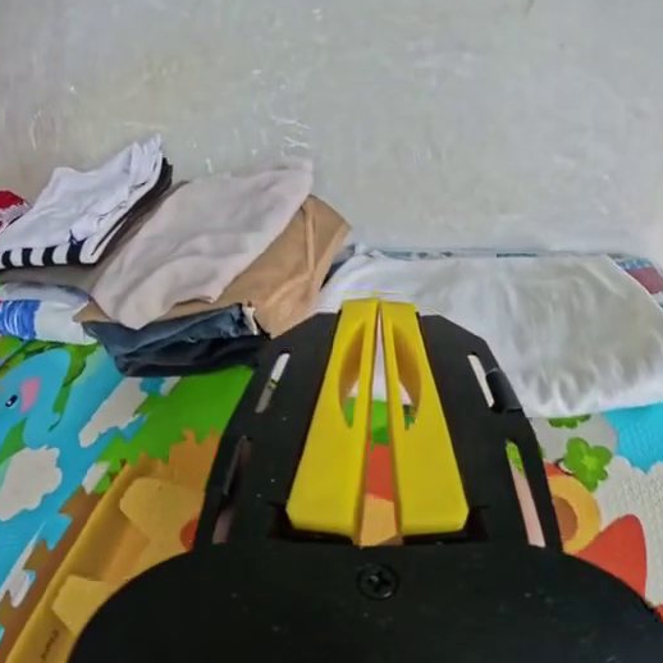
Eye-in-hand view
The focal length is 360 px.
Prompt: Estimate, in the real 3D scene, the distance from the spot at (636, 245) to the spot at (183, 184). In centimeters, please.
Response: I'd say 101.2 cm.

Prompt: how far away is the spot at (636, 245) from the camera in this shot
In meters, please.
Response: 0.555 m from the camera.

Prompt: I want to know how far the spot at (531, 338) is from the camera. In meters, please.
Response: Depth: 0.427 m.

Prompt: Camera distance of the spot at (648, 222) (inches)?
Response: 20.5 in from the camera.

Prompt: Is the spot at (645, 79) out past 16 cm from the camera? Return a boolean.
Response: True

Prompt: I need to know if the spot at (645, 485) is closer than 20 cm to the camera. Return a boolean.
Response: False

